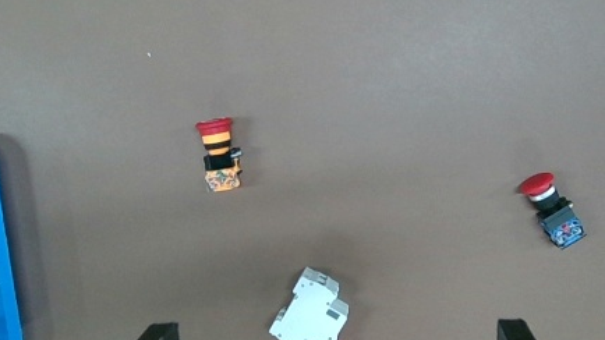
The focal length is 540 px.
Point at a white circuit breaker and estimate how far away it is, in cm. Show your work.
Location: (312, 319)
Endpoints: (291, 301), (339, 330)
Size in the image = √((339 − 291)² + (330 − 301)²) = 56 px
Real size ≈ 6.0 cm
Depth = focal length × real size ÷ size in the image = 540 × 6.0 ÷ 56 = 57.9 cm
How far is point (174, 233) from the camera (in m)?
0.614
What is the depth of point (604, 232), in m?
0.604
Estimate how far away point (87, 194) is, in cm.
61.3
